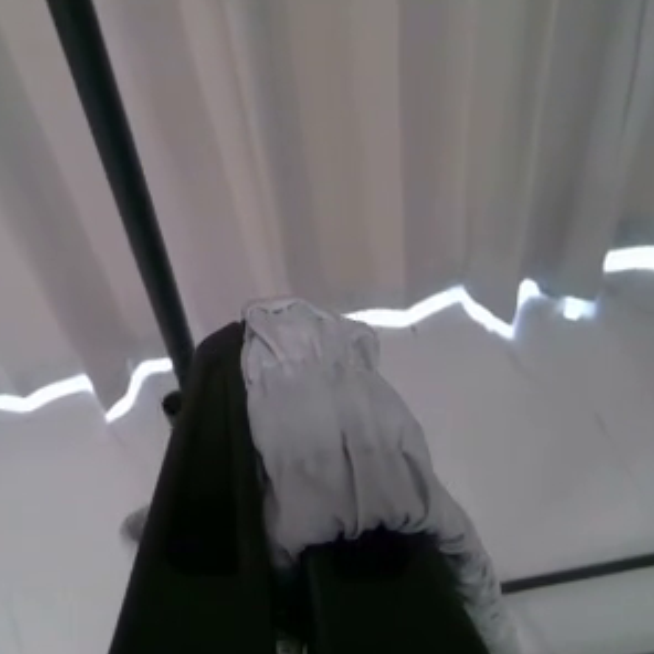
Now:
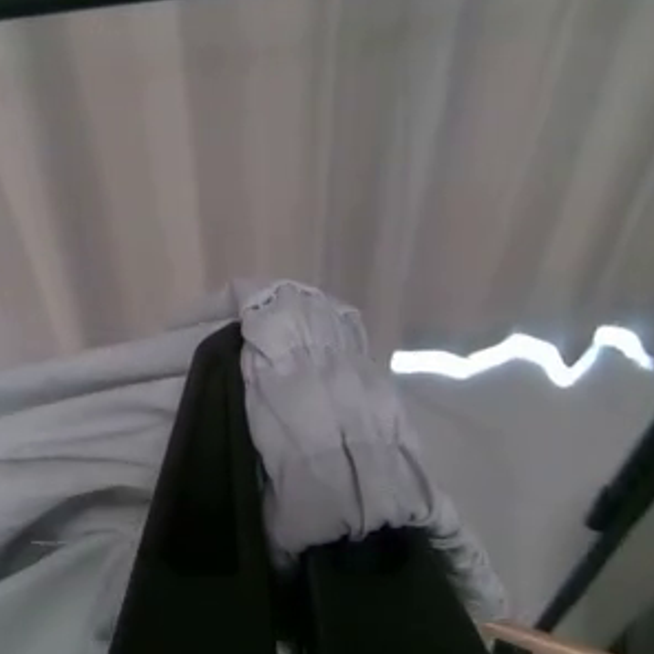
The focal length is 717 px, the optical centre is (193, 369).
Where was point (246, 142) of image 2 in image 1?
[452, 23]
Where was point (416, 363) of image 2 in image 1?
[629, 260]
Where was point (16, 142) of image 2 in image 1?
[214, 47]
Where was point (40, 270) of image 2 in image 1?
[233, 184]
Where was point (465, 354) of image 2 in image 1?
out of view
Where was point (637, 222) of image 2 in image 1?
out of view
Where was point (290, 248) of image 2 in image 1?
[494, 140]
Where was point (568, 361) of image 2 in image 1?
out of view
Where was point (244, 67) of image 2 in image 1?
out of view
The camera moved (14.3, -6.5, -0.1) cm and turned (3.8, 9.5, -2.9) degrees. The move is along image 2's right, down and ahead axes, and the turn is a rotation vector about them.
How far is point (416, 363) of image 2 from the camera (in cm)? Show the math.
Same point in image 1: (629, 260)
Lens distortion: small
Corrected for the turn = (629, 260) rotated by (-3.8, -9.5, 2.9) degrees = (481, 332)
Disparity in x = 481 - 416 = 65 px
Pixels from centre = 481 - 193 = 288 px
Depth = (focal length · move right - pixels from centre · move ahead) / disparity = (717 · 14.3 - 288 · (-0.1)) / 65 = (10253.1 - (-28.8)) / 65 = 10281.9 / 65 = 158.2 cm
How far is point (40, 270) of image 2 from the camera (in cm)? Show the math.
Same point in image 1: (233, 184)
Lens distortion: small
Corrected for the turn = (233, 184) rotated by (-3.8, -9.5, 2.9) degrees = (122, 233)
Disparity in x = 122 - 40 = 82 px
Pixels from centre = 122 - 193 = -71 px
Depth = (focal length · move right - pixels from centre · move ahead) / disparity = (717 · 14.3 - (-71) · (-0.1)) / 82 = (10253.1 - 7.1) / 82 = 10246 / 82 = 125.0 cm
